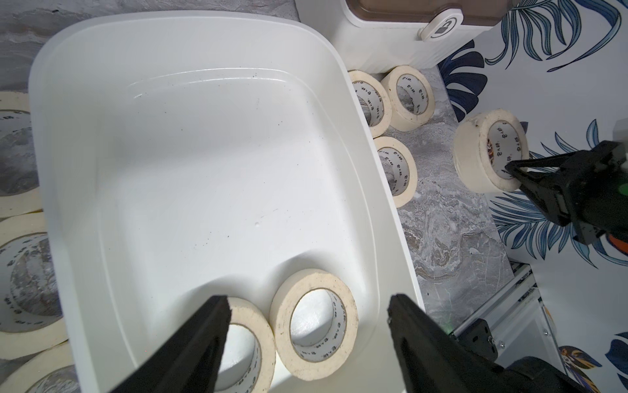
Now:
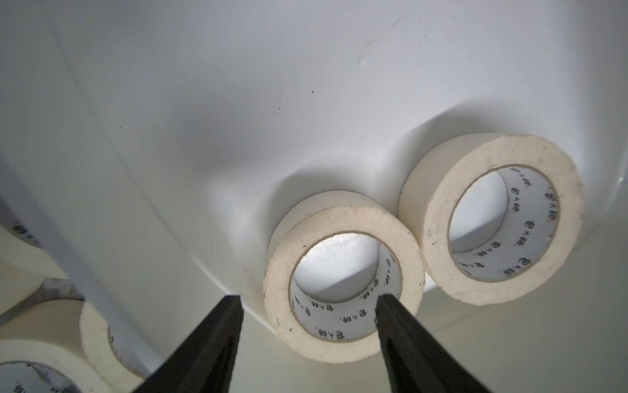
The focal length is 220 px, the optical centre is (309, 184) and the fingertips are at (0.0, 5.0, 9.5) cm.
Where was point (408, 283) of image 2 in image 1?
[265, 363]
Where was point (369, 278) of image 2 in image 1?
[245, 368]
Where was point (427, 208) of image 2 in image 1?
[278, 310]
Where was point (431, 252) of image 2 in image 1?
[280, 340]
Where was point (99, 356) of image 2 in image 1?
out of view
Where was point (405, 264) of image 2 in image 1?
[264, 348]
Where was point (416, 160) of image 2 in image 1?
[282, 281]
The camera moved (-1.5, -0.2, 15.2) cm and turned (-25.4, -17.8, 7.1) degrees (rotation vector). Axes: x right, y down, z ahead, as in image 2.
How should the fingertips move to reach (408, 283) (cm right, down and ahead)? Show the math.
In image 1: (265, 363)
Lens distortion: small
Corrected for the turn = (265, 363) rotated by (25.4, 17.8, -7.1) degrees = (349, 237)
Shift in x = 349 - 408 = -59 px
Pixels from centre = 349 - 309 = 40 px
Depth = (focal length * move right - pixels from centre * move ahead) / shift = (220 * (-1.5) - 40 * 15.2) / (-59) = (-330 - 608) / (-59) = -938 / (-59) = 15.9 cm
Right of the camera ≈ 7.2 cm
Down from the camera ≈ 6.7 cm
Offset = (right, down, depth) - fingertips = (7.2, 6.7, 15.9) - (0.0, 5.0, 9.5) = (7.2, 1.7, 6.4) cm
Is that point where the fingertips would close? no
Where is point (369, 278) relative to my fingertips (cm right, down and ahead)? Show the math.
In image 1: (245, 368)
Lens distortion: small, but non-square pixels can throw off triangulation
Depth by eye ≈ 19.4 cm
Right of the camera ≈ 5.3 cm
Down from the camera ≈ 7.8 cm
Offset = (right, down, depth) - fingertips = (5.3, 7.8, 19.4) - (0.0, 5.0, 9.5) = (5.3, 2.8, 9.9) cm
Is that point where the fingertips would close? no
